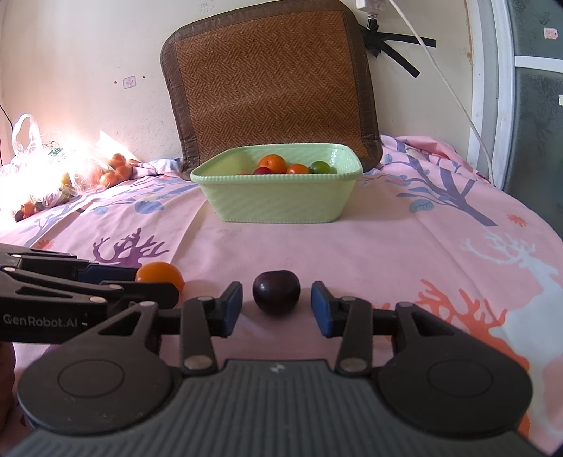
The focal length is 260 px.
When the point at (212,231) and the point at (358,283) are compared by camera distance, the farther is the point at (212,231).
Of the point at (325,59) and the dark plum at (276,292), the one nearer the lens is the dark plum at (276,292).
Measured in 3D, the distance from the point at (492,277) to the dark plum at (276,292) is 0.175 metres.
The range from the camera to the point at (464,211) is 0.256 metres.
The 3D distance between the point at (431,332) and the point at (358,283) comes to 0.111 metres.
